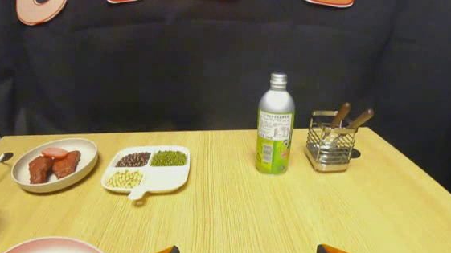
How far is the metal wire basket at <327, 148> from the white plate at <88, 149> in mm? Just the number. 508
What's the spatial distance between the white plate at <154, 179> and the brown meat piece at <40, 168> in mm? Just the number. 251
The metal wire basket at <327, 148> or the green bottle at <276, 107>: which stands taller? green bottle
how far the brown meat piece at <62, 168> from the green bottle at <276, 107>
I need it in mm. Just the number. 438
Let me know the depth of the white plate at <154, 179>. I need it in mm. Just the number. 434
